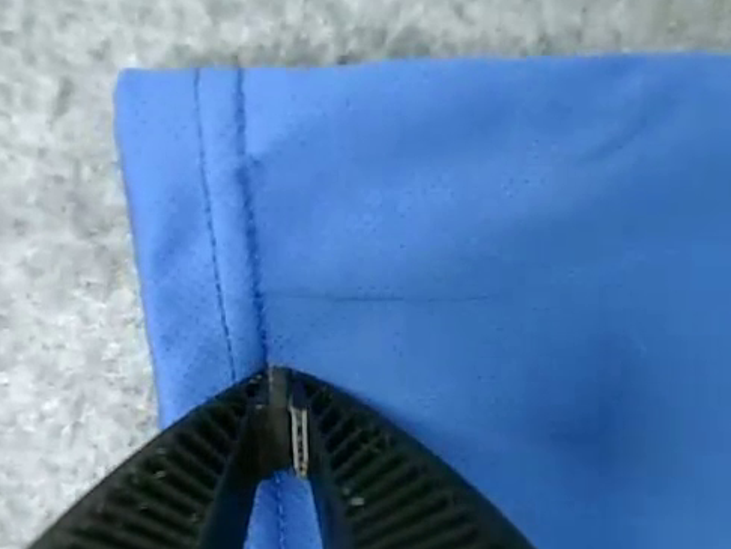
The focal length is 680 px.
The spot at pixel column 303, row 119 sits 4.2 in from the camera.
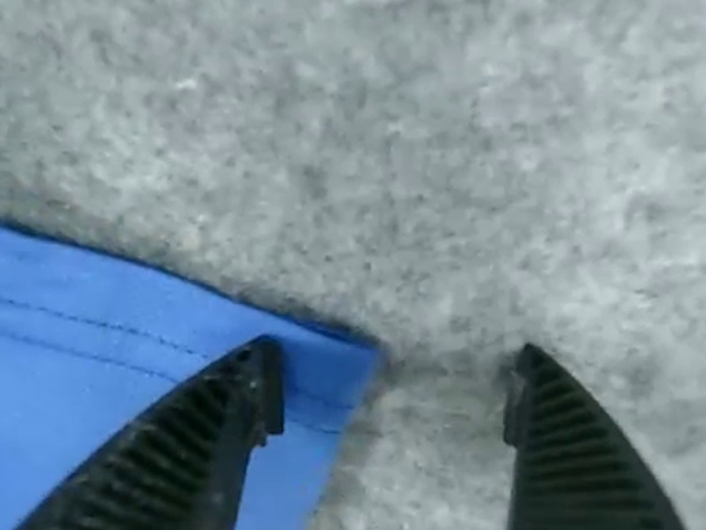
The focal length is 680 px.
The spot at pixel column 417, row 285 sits 4.7 in from the camera.
